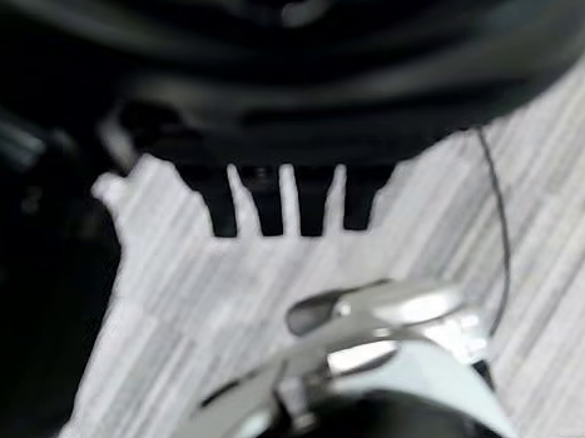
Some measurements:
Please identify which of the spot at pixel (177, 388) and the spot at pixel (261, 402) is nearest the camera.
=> The spot at pixel (261, 402)
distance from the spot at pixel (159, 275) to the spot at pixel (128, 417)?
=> 0.261 m
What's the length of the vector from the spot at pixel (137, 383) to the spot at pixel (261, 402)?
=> 0.657 m
